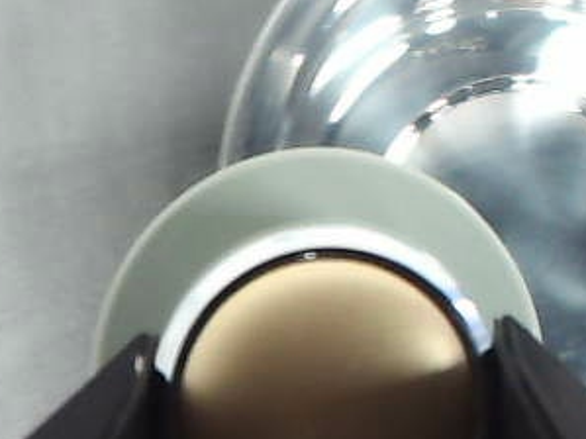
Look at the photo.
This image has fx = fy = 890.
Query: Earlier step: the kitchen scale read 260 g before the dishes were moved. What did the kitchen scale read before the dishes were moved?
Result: The kitchen scale read 260 g.
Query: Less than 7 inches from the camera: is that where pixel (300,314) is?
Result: yes
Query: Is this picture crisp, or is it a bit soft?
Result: It is rather soft and blurry, with bright glare on the shiny surfaces.
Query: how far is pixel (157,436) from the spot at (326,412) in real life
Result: approx. 0.7 inches
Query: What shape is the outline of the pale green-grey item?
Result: Round
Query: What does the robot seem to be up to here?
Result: It seems to be handling a gold-coloured item with a dark rim over a pale green-grey dish.
